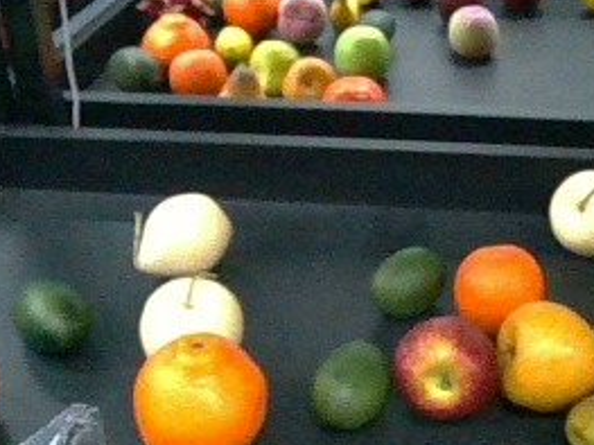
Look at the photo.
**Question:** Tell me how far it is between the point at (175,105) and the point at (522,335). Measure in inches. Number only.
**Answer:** 26

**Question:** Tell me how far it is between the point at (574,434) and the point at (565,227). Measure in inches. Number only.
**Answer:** 12

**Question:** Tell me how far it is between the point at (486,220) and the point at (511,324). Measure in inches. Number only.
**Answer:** 12

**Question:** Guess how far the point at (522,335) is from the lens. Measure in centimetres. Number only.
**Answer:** 71

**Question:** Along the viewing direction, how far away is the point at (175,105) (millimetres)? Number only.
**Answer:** 1206

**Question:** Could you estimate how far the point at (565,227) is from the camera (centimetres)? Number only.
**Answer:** 92

